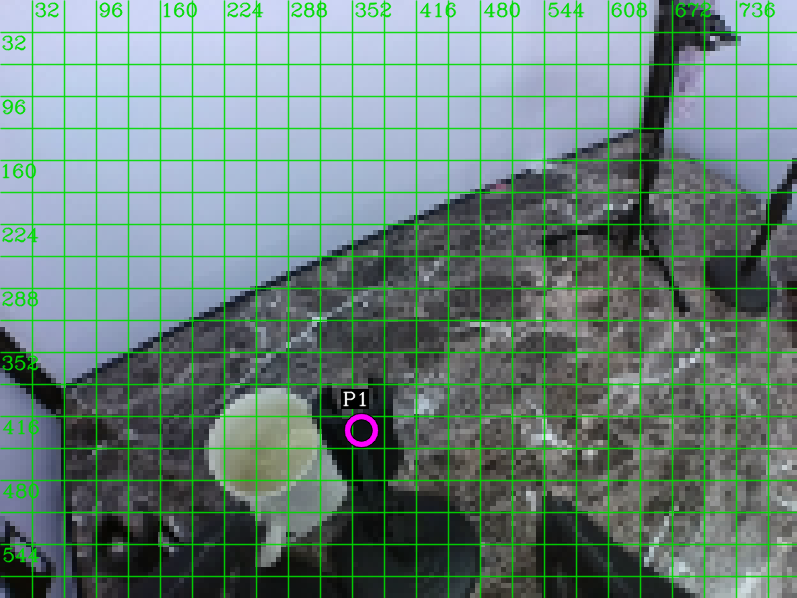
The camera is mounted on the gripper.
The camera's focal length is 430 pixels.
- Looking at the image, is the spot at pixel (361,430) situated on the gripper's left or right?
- Left
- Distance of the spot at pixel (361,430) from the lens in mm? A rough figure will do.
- Approx. 184 millimeters
